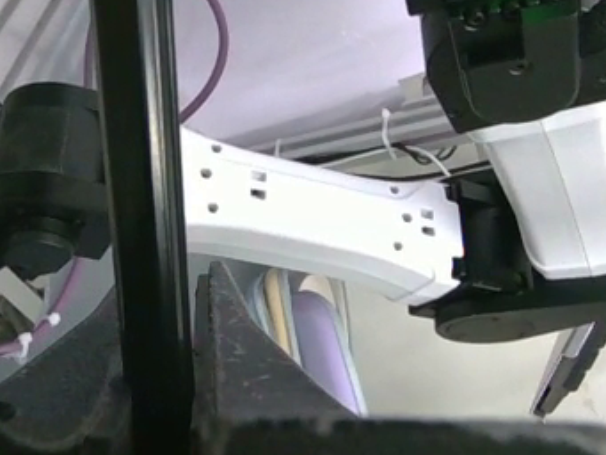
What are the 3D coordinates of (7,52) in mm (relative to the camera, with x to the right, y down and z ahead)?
(-211, -125, 522)

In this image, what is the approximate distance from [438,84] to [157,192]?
0.646ft

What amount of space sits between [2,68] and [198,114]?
10.33 inches

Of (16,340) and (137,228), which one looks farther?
(16,340)

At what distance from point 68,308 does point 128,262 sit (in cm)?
47.9

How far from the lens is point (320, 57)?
27.13 inches

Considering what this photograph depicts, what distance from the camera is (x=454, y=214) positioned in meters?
0.45

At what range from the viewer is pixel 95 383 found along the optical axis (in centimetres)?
8.4

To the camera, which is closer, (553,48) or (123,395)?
(123,395)

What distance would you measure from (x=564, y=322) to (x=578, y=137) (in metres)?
0.16

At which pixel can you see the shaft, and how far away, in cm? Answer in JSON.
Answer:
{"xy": [127, 70], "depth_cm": 7.7}

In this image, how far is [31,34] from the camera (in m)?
0.55

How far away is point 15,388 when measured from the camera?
0.08m

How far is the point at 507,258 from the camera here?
0.44 metres

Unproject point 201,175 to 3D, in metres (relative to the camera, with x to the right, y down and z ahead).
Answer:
(-0.052, -0.027, 0.384)

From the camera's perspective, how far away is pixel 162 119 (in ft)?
0.26

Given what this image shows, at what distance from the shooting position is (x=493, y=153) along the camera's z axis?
33.9 centimetres

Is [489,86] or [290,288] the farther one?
[290,288]
